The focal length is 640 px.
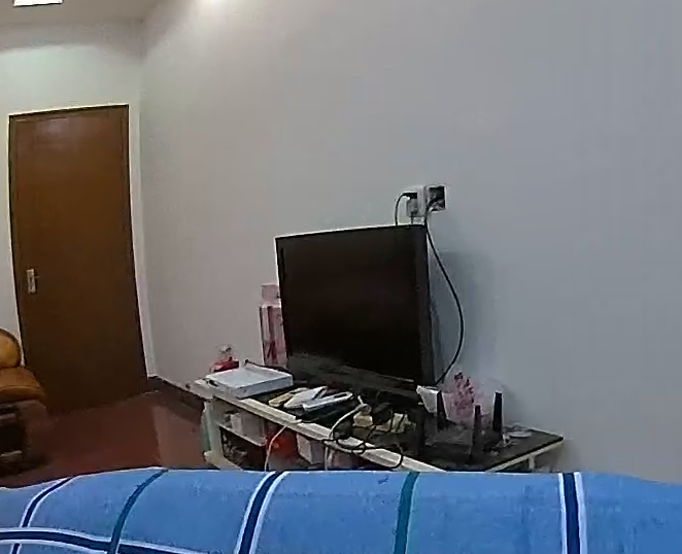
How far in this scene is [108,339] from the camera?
4.291 metres

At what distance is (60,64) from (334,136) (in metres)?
2.970

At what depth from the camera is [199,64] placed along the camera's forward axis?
340.0 centimetres

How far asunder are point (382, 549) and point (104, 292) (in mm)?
4368

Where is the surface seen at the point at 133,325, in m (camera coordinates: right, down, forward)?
(-1.501, 0.285, 4.402)

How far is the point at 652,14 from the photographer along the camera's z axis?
1226mm

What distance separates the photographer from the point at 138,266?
4436 millimetres

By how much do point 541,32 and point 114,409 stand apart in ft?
11.776

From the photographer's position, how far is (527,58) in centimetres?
153.9

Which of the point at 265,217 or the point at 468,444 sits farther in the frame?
the point at 265,217

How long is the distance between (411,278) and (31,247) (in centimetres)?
329.1

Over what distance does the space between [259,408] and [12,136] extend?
3.184m

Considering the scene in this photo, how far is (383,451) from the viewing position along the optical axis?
1.472 m

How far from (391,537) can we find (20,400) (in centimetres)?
321.7

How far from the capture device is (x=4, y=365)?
11.032 ft

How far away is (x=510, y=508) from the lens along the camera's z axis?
0.267 metres

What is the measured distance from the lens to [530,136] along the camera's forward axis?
1.546 metres

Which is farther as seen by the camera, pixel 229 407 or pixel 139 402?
pixel 139 402

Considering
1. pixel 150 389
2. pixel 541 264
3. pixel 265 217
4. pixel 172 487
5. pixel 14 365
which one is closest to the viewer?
pixel 172 487

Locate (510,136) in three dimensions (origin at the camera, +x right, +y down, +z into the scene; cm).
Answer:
(42.4, -38.1, 160.1)

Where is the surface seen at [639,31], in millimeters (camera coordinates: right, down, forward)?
(628, -598, 1260)

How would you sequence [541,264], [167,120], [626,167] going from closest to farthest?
[626,167], [541,264], [167,120]

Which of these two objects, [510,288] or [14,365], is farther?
[14,365]
